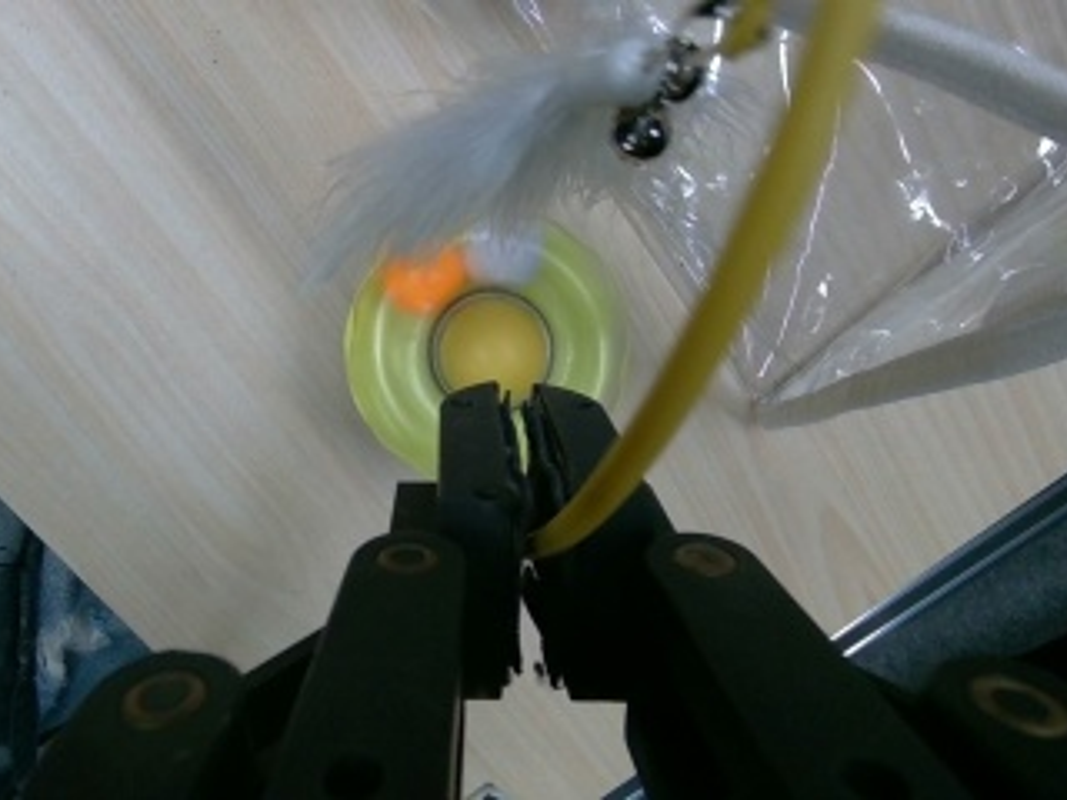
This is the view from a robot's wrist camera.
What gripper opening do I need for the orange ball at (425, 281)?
about 0.015 meters
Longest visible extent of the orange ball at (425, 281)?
about 0.024 meters
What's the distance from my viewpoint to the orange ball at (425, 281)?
about 0.209 meters
